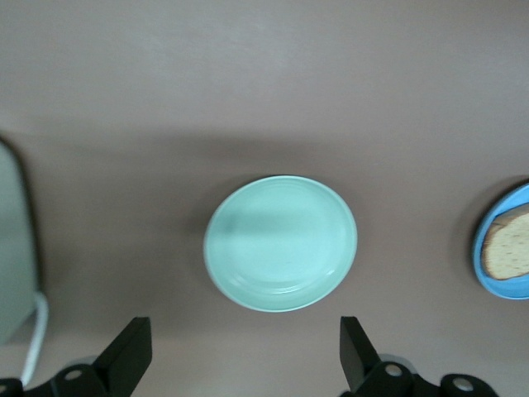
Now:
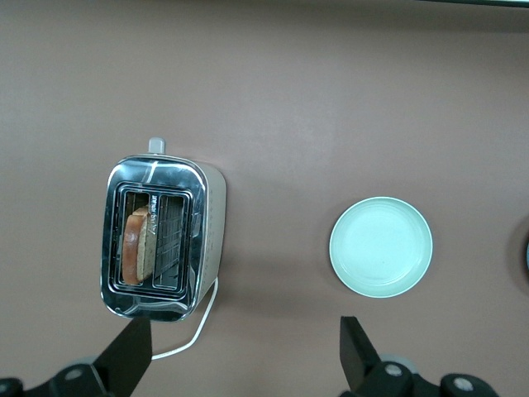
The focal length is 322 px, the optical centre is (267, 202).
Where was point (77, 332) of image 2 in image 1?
out of view
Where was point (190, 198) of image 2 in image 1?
out of view
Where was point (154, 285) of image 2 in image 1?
out of view
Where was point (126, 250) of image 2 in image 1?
out of view
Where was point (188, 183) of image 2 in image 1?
out of view
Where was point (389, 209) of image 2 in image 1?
[296, 191]
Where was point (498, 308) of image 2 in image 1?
[430, 304]
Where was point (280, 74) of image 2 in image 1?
out of view
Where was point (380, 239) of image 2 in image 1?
[283, 233]
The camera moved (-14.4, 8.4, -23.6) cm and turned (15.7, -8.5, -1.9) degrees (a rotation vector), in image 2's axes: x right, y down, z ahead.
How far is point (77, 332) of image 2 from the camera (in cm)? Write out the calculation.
In image 1: out of view, so can't triangulate
Estimated depth ≈ 67.9 cm
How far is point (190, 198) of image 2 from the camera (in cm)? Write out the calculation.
In image 1: out of view, so can't triangulate
Estimated depth ≈ 46.8 cm
